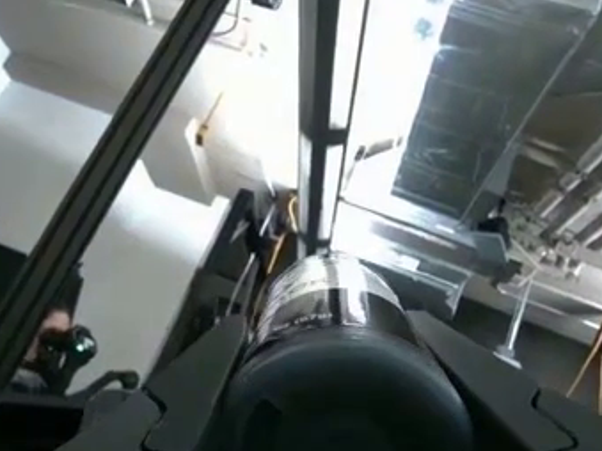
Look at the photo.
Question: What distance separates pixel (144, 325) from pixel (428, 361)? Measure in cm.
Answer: 344.3

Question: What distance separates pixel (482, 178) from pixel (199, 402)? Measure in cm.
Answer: 260.8

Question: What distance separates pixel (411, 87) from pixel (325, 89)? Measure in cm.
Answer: 53.2

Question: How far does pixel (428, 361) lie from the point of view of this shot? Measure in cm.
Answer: 7.3

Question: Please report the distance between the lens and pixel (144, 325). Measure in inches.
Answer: 131.4

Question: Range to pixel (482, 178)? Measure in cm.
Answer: 254.2

